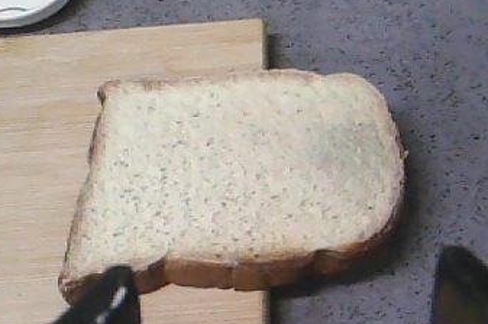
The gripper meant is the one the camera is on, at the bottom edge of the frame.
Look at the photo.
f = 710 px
Left or right of the claw is the bread slice at x=261, y=178? left
